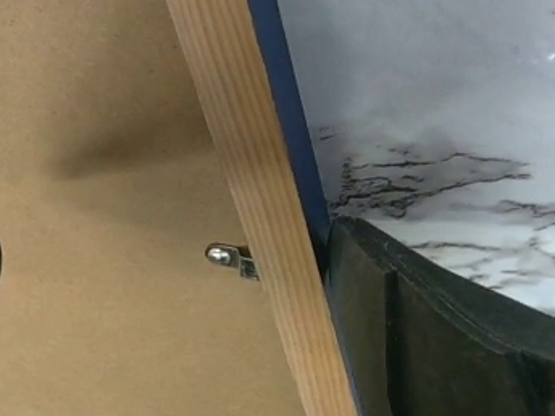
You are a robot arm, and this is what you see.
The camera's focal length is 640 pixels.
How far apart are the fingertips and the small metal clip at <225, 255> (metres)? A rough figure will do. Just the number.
0.02
